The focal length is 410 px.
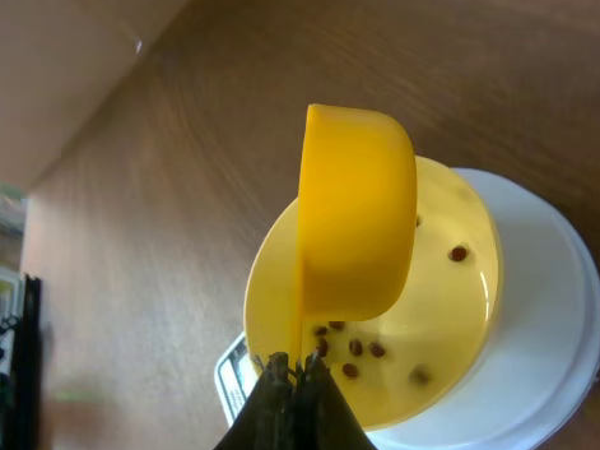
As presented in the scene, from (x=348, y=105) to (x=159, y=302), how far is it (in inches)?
10.08

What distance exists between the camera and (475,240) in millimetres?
183

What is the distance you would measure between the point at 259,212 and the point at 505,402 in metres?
0.253

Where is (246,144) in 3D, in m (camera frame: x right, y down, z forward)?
(-0.056, -0.085, 0.437)

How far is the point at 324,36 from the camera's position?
44.5 cm

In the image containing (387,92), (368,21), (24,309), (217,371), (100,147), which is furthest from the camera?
(100,147)

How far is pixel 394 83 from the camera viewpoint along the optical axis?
0.343m

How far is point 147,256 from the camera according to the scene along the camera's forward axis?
45.3cm

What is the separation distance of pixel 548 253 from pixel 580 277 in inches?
0.59

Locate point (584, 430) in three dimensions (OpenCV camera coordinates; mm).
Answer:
(120, 87, 173)

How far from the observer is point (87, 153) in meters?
0.749

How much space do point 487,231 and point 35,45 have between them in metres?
0.879

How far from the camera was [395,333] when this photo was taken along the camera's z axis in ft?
0.639

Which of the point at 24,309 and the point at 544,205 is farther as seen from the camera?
the point at 24,309

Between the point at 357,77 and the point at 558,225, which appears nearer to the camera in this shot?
the point at 558,225

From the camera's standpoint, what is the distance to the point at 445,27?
0.338m

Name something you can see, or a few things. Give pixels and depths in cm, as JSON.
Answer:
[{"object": "bowl", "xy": [459, 301], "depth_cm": 18.2}, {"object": "scoop", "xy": [356, 225], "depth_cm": 9.9}]

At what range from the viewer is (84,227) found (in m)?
0.599
